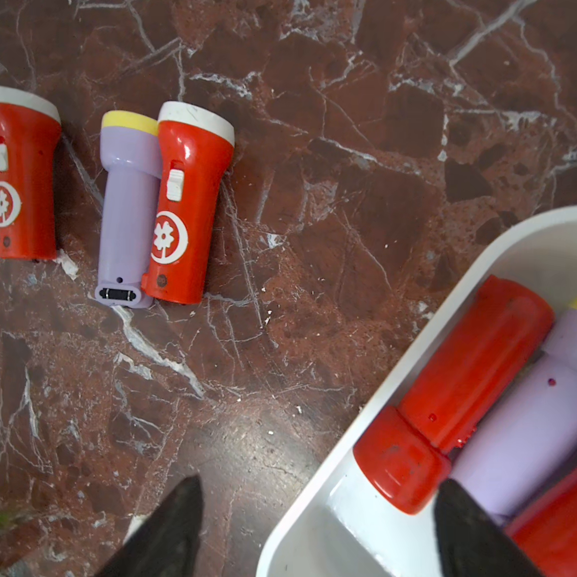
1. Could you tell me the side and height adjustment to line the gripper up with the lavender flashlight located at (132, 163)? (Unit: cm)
Left 12.3 cm; up 6.5 cm
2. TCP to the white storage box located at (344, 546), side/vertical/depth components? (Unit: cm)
Right 1.8 cm; down 13.6 cm; forward 6.3 cm
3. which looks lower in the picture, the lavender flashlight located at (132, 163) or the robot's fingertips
The robot's fingertips
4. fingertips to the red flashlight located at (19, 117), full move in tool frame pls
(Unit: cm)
Left 22.2 cm; up 9.1 cm; forward 21.5 cm
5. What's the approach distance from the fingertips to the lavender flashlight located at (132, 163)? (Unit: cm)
Roughly 17.3 cm
